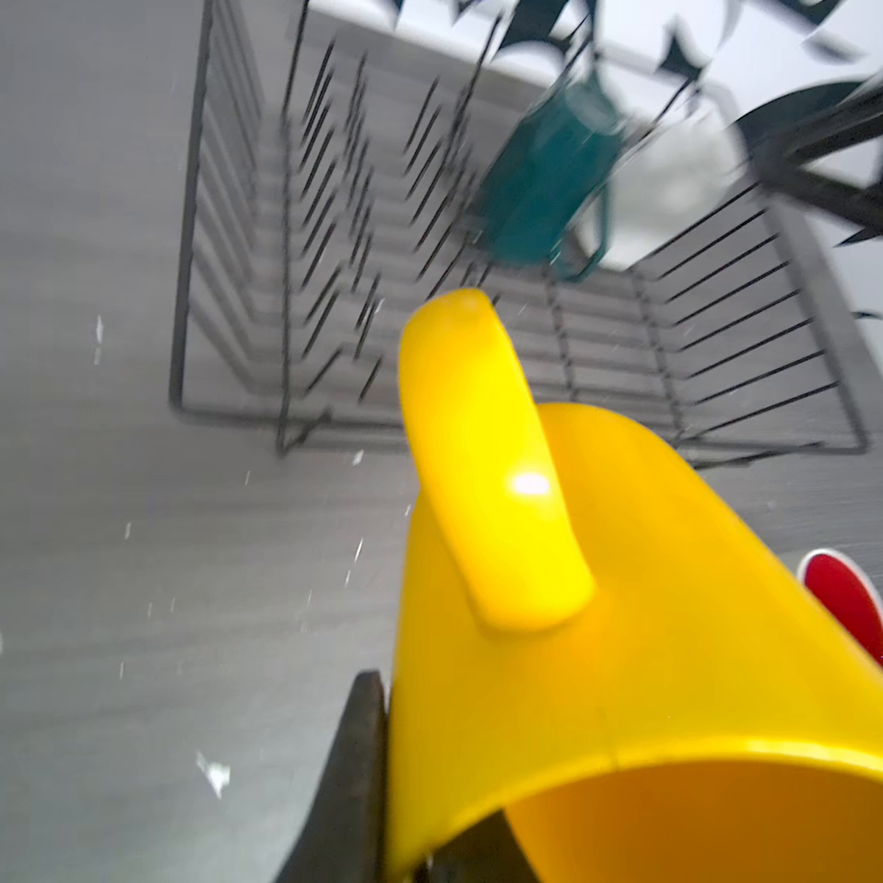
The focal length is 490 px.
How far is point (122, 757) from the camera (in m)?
0.240
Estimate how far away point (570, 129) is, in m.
0.324
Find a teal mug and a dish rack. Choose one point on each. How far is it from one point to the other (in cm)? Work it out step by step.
Teal mug: at (552, 167), depth ≈ 34.2 cm
Dish rack: at (331, 182), depth ≈ 41.2 cm
Offset across the image ≈ 16.4 cm
Depth offset = 41.2 − 34.2 = 7.0 cm
Total distance = √(offset across the image² + depth offset²) = √(16.4² + 7.0²) = 17.8 cm
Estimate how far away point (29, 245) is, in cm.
31.0
